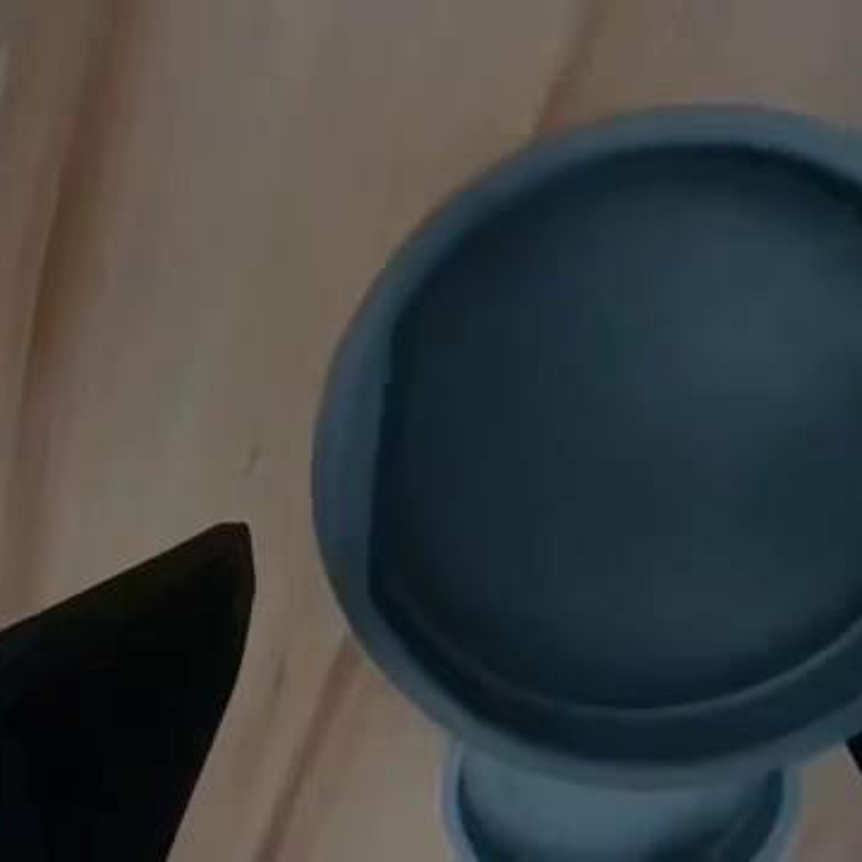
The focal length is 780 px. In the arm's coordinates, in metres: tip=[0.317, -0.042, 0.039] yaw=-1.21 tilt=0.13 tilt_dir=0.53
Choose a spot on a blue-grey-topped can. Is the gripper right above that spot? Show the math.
Blue-grey-topped can: pixel (678, 432)
Spot straight below the gripper: (539, 574)
Offset right in the image ~ 0.012 m
Offset up in the image ~ 0.026 m
Image right, in the arm's axes = (cos(yaw), sin(yaw)) = (cos(-1.21), sin(-1.21)) = (0.353, -0.936)
Image up, in the arm's axes = (-sin(yaw), cos(yaw)) = (0.936, 0.353)
Move = offset right * image right + offset up * image up = 0.012 * (0.353, -0.936) + 0.026 * (0.936, 0.353) = (0.029, -0.002) m
Goal = tip + move = (0.317, -0.042) + (0.029, -0.002) = (0.346, -0.044) m
Length of the move = sqrt(0.029**2 + (-0.002)**2) = 0.029 m
Lined up (within 0.02 m)? 0.029 >= 0.02, so no
